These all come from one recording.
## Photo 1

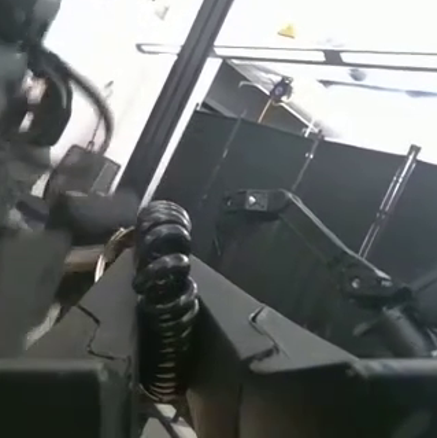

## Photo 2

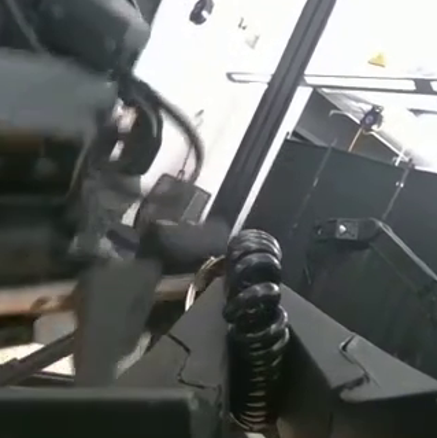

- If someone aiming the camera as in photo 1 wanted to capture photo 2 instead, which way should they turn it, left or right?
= left
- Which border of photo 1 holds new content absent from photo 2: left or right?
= right
